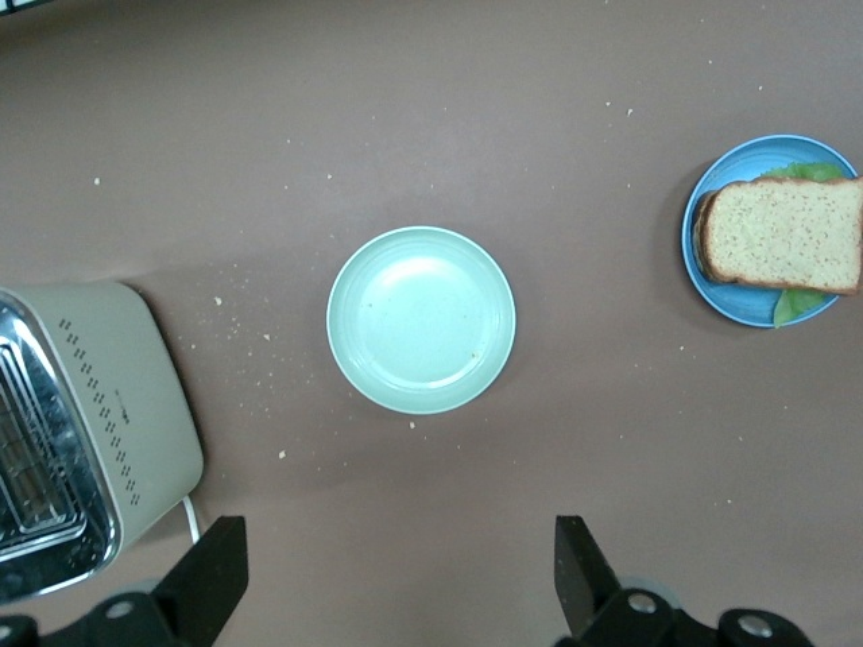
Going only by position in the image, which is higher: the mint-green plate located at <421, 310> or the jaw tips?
the mint-green plate located at <421, 310>
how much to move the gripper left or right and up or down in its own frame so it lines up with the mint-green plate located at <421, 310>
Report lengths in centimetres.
0.6 cm left; 4.7 cm up
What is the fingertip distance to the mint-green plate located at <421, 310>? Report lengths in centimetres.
41.0 cm
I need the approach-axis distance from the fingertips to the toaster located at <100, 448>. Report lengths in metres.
0.248 m
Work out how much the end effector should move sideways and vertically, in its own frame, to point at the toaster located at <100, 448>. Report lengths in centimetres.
26.0 cm left; 5.5 cm down
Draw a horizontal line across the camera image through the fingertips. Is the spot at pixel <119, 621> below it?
yes
